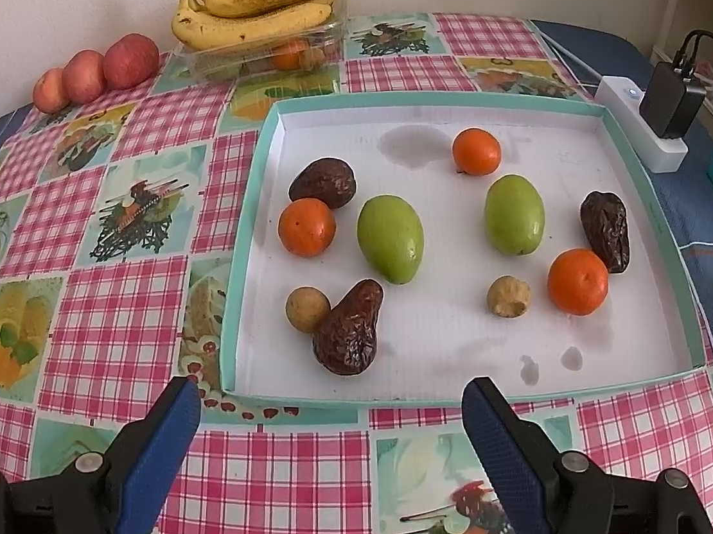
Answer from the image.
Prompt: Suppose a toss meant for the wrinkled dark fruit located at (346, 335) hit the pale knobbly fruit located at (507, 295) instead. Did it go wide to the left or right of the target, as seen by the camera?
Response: Right.

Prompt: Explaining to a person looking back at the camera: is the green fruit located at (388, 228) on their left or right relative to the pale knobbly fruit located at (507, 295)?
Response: Right.

